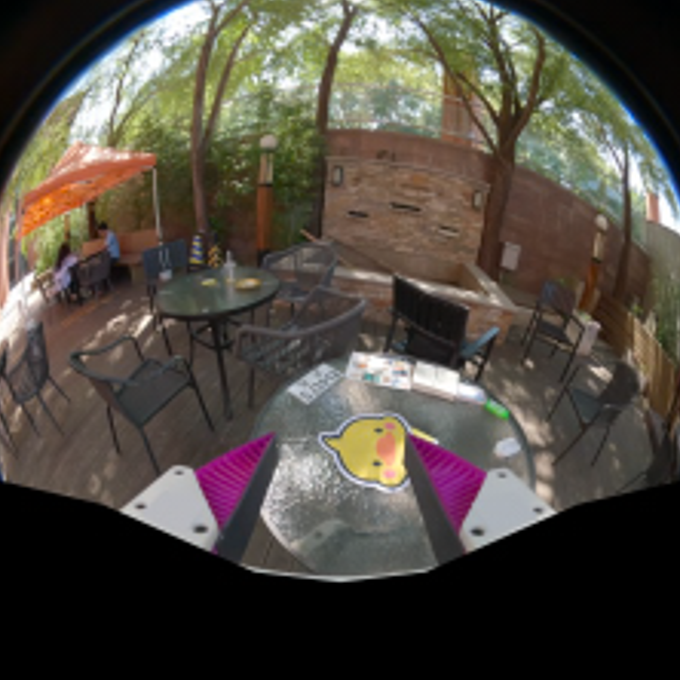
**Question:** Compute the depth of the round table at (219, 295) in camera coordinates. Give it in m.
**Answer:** I'd estimate 1.331 m.

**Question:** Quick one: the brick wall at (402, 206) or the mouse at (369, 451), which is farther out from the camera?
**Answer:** The brick wall is the farther one.

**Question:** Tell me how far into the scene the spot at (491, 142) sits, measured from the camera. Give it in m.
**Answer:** Close to 2.720 m.

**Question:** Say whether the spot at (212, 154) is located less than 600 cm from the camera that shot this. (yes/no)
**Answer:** Yes

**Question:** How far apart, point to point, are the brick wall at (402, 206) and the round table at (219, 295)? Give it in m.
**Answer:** ~3.438 m

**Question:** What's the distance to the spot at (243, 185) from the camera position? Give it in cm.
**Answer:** That's 340.6 cm.

